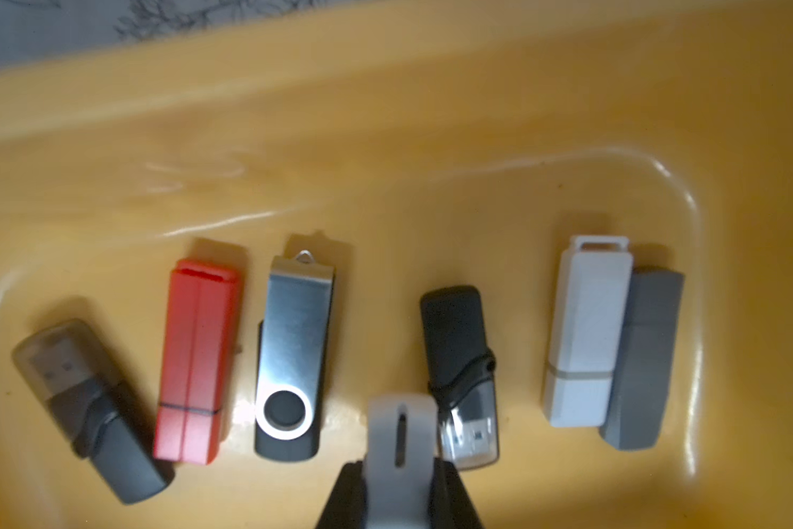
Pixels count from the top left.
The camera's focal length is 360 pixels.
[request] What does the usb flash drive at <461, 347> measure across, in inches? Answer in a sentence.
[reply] A grasp on the usb flash drive at <461, 347> requires a jaw opening of about 0.7 in.
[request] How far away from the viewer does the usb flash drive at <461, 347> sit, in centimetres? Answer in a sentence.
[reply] The usb flash drive at <461, 347> is at a depth of 10.3 cm.
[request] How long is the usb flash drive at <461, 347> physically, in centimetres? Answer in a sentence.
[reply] The real-world length of the usb flash drive at <461, 347> comes to approximately 5.4 cm.
